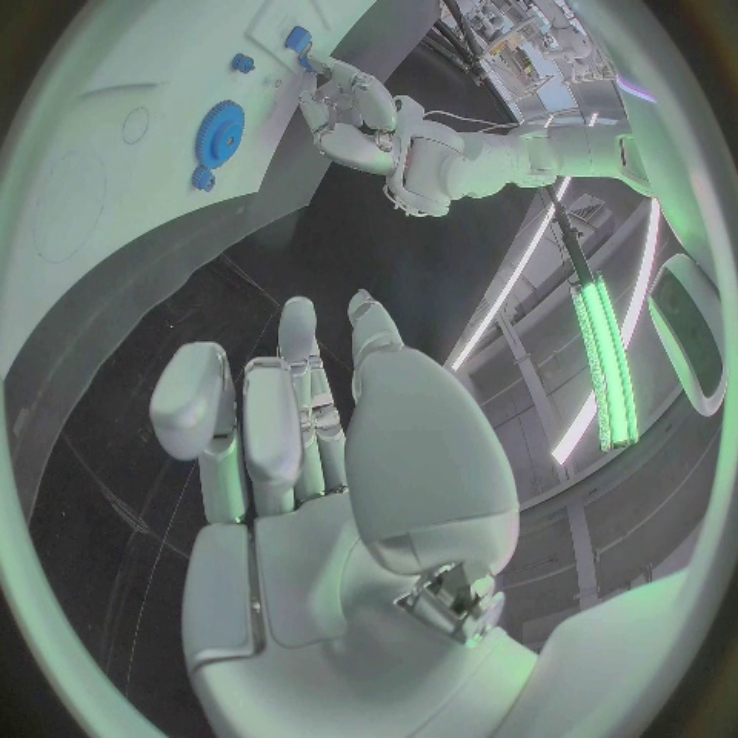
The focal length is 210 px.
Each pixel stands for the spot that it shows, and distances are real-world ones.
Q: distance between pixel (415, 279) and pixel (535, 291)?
2634 mm
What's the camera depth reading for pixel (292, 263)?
850 mm
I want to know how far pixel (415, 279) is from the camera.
957 mm
